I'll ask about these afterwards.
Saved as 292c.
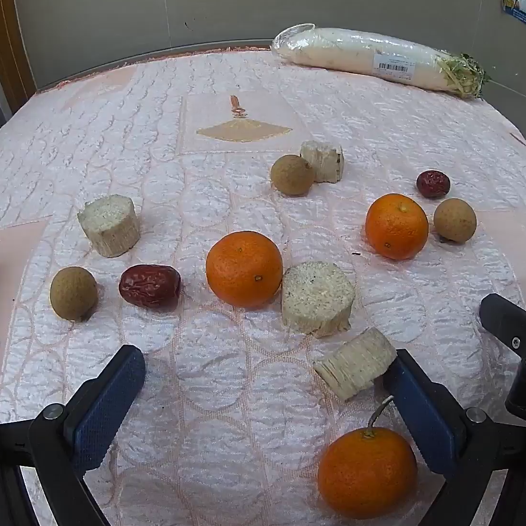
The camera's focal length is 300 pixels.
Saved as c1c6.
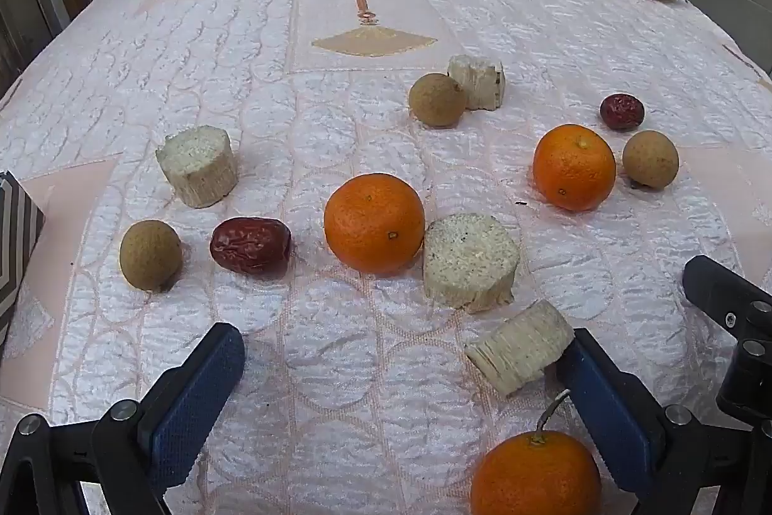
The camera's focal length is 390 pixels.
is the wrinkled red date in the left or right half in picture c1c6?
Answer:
left
